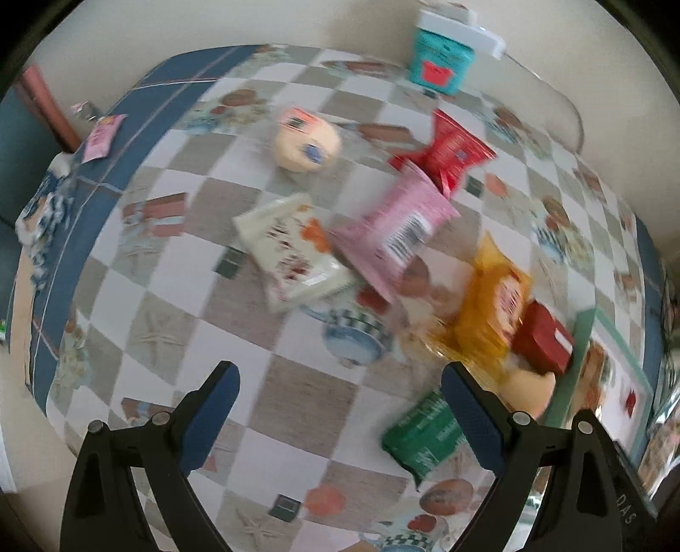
Prompt: What distance separates the table at (x=298, y=403) from the camera, in centimeters? Leave out the unit.
Response: 17.2

Prompt: Would you say point (x=318, y=178) is behind point (x=338, y=418), depth-wise, from the camera's view?
Response: yes

Prompt: How far off is point (x=375, y=136) from whoever took this picture, in centimeters? Leave out the unit.
Response: 23.6

Prompt: How much more depth does point (x=178, y=294) have than point (x=483, y=446), in centimeters? Leave out the unit.
Response: 12.0

Prompt: Depth of point (x=377, y=218) from the viewer, in centimeters? Leave out the unit.
Response: 17.1

Prompt: I want to know how far point (x=457, y=337) is from the camera. [centimeters] Leave out the unit.
Response: 16.5

